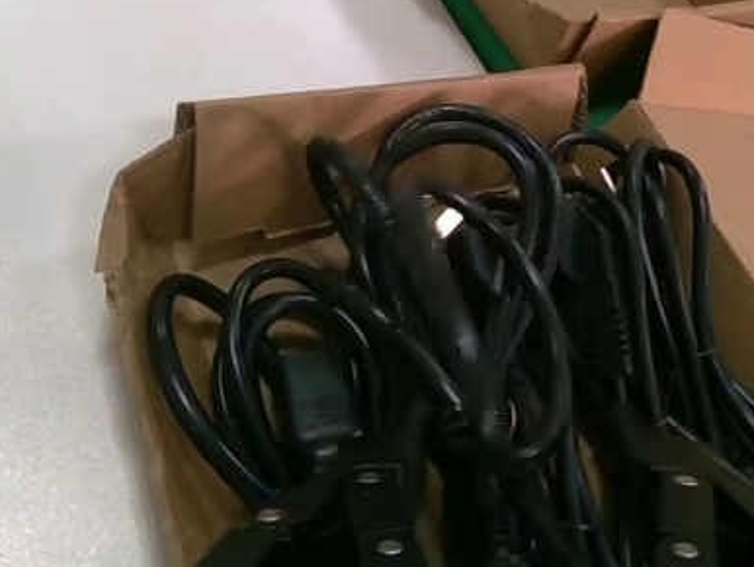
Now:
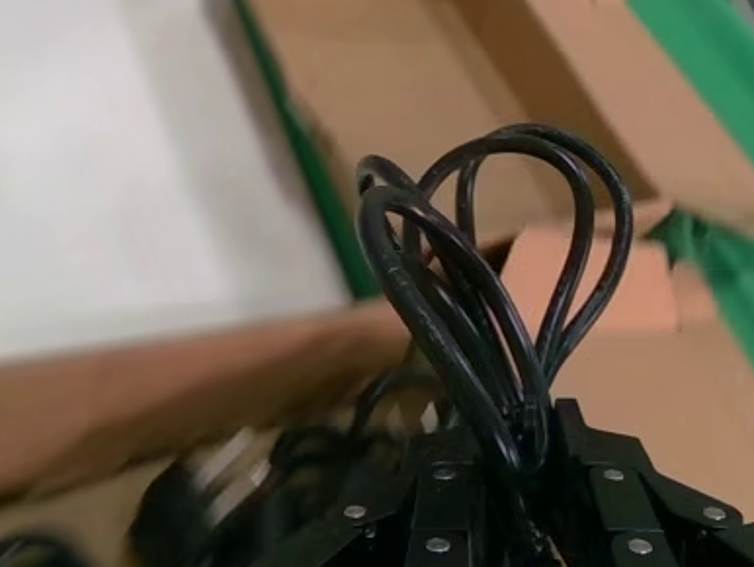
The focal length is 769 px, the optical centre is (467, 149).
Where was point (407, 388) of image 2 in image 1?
[581, 146]
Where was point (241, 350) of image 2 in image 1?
[435, 101]
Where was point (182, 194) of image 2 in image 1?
[332, 10]
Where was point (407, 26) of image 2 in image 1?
out of view
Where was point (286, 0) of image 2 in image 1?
out of view
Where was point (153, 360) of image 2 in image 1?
[362, 104]
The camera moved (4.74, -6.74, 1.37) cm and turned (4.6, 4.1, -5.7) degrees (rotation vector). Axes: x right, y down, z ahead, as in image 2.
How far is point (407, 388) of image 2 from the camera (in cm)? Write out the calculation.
Same point in image 1: (581, 146)
Lens distortion: small
With the camera's turn undone = (581, 146) rotated by (-4.6, -4.1, 5.7) degrees = (522, 216)
Parallax in y = 216 - 388 = -172 px
Pixels from centre = 216 - 149 = 67 px
Depth = (focal length * move down - pixels from centre * move ahead) / parallax = (769 * (-6.74) - 67 * 1.37) / (-172) = (-5183.06 - 91.79) / (-172) = -5274.85 / (-172) = 30.7 cm
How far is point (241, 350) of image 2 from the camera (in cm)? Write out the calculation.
Same point in image 1: (435, 101)
Lens distortion: small
With the camera's turn undone = (435, 101) rotated by (-4.6, -4.1, 5.7) degrees = (382, 157)
Parallax in y = 157 - 350 = -193 px
Pixels from centre = 157 - 149 = 8 px
Depth = (focal length * move down - pixels from centre * move ahead) / parallax = (769 * (-6.74) - 8 * 1.37) / (-193) = (-5183.06 - 10.96) / (-193) = -5194.02 / (-193) = 26.9 cm
